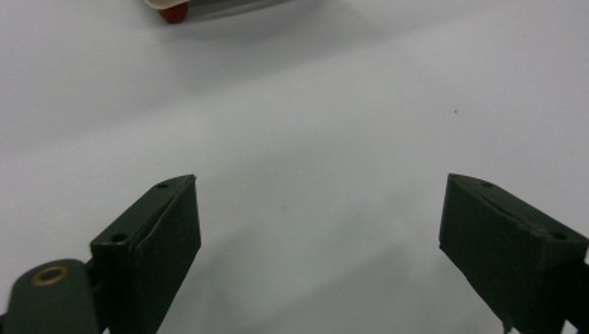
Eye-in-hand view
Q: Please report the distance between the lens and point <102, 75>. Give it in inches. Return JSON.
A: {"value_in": 6.4}
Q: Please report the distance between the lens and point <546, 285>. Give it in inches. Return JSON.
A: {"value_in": 2.5}
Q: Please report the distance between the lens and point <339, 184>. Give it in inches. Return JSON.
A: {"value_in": 5.2}
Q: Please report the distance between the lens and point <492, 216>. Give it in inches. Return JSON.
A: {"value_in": 2.9}
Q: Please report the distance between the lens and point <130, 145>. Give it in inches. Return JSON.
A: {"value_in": 5.4}
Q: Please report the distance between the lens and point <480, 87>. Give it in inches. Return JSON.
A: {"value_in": 6.9}
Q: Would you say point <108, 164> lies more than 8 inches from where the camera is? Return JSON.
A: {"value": false}
